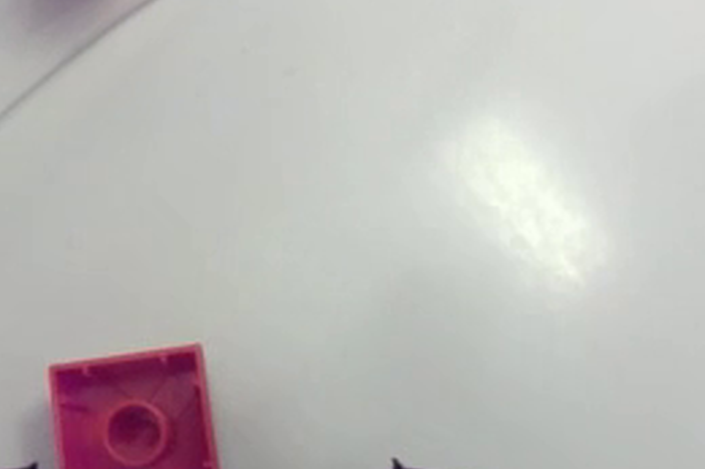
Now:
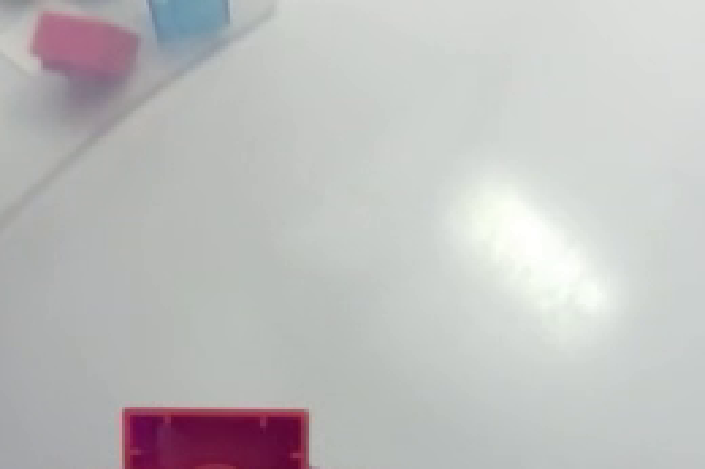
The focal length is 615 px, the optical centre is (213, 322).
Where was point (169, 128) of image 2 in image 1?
[173, 46]
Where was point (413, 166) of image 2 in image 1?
[498, 118]
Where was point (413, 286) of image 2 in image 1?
[501, 281]
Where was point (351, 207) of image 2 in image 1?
[422, 167]
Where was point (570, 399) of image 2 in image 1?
[671, 434]
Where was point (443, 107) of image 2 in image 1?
[530, 44]
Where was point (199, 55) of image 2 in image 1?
out of view
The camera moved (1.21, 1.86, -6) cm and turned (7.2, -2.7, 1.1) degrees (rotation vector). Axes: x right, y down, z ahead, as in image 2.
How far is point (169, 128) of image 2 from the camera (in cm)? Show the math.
Same point in image 1: (173, 46)
Lens distortion: too large to triangulate
Depth: about 23.1 cm
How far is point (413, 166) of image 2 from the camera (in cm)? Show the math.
Same point in image 1: (498, 118)
Lens distortion: too large to triangulate
Depth: about 21.6 cm
